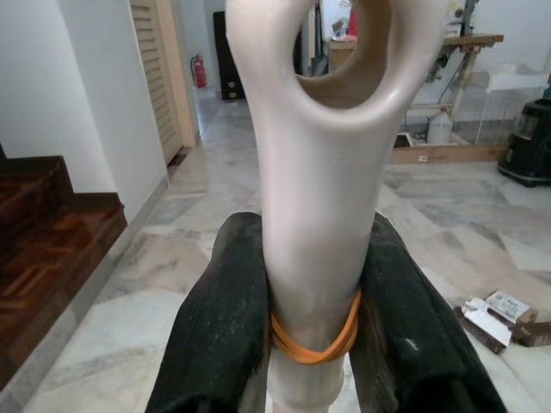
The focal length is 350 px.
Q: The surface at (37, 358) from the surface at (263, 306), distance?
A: Approximately 117.7 centimetres.
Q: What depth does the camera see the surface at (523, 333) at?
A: It's about 98.2 centimetres away.
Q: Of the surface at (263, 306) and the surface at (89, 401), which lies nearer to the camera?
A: Looks like the surface at (263, 306).
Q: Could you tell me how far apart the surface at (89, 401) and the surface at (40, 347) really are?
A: About 21.2 centimetres.
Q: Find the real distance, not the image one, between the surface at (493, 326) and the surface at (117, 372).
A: Around 107.1 centimetres.
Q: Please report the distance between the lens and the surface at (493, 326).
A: It's about 100.0 centimetres away.
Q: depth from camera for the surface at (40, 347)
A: Approximately 97.0 centimetres.
